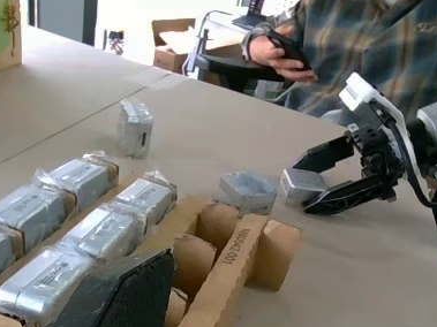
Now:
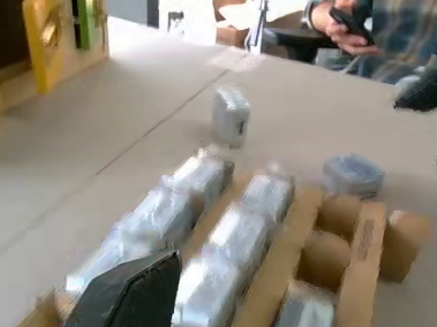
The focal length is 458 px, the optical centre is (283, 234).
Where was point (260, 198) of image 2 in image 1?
[133, 200]
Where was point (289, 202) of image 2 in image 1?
[168, 207]
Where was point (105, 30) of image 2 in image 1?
[16, 36]
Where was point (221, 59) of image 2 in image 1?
[142, 76]
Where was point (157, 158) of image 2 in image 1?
[51, 162]
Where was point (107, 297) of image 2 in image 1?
on the gripper
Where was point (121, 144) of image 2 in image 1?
[15, 147]
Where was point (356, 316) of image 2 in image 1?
[207, 311]
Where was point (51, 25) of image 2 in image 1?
out of view
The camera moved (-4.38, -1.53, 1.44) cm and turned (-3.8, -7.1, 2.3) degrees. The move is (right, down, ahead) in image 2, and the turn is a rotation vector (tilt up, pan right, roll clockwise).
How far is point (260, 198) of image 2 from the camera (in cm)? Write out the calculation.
Same point in image 1: (133, 200)
Lens distortion: small
Without the rotation = (133, 200) rotated by (3.8, 7.1, -2.3) degrees = (191, 176)
Shift in x = 191 - 260 = -69 px
Pixels from centre = 191 - 283 = -92 px
Depth = (focal length * move right - pixels from centre * move ahead) / shift = (458 * (-4.38) - (-92) * 1.44) / (-69) = (-2006.04 - (-132.48)) / (-69) = -1873.56 / (-69) = 27.2 cm
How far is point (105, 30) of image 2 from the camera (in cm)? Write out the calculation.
Same point in image 1: (16, 36)
Lens distortion: too large to triangulate
Estimated depth ≈ 51.6 cm
